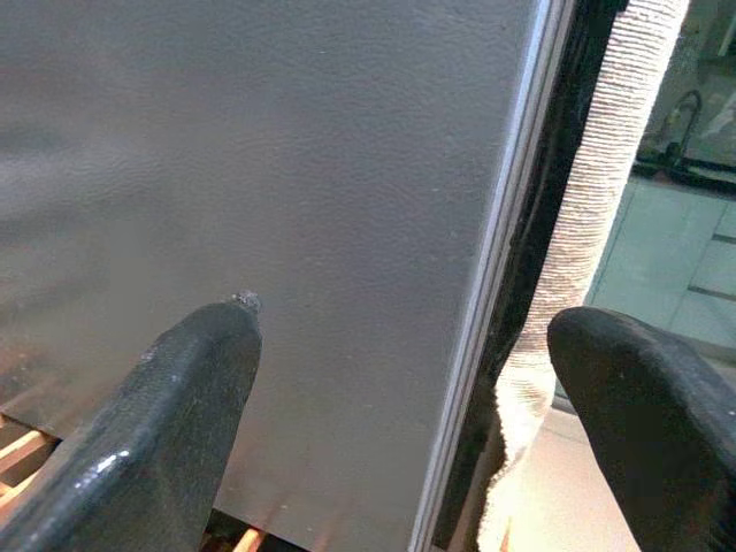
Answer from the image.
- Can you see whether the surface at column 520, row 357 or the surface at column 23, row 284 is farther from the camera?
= surface at column 23, row 284
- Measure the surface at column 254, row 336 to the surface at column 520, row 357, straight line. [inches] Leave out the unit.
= 6.0
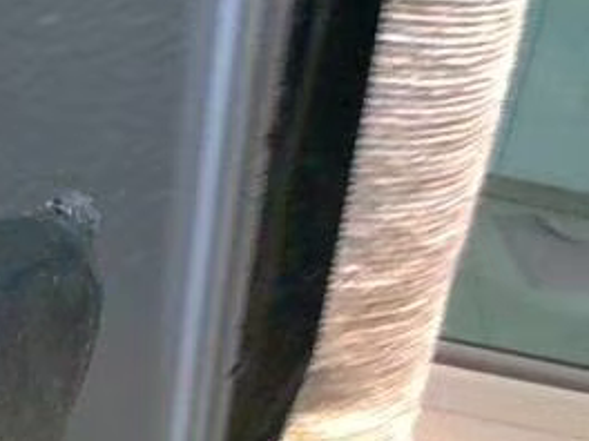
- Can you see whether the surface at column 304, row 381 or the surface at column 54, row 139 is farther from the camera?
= surface at column 304, row 381
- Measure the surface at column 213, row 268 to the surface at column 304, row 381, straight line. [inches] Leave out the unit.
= 1.1
